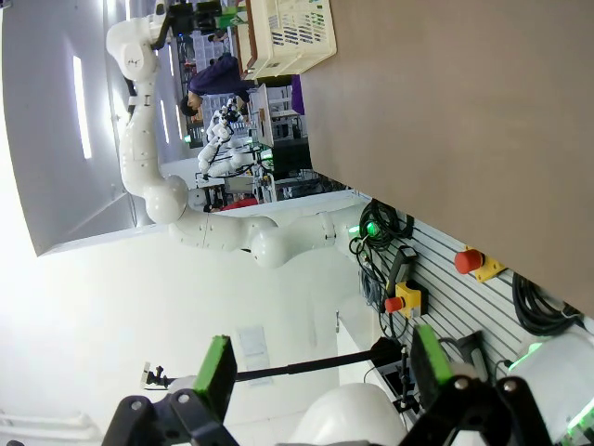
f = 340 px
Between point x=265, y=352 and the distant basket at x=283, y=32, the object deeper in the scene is point x=265, y=352.
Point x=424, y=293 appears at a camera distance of 795 mm.
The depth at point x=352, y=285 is 1548 mm.
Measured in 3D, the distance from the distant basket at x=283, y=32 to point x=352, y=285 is 1150 mm.
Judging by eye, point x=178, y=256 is 1469 mm from the camera.
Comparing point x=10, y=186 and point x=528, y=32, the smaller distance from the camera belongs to point x=528, y=32.
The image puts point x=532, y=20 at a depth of 237 mm.
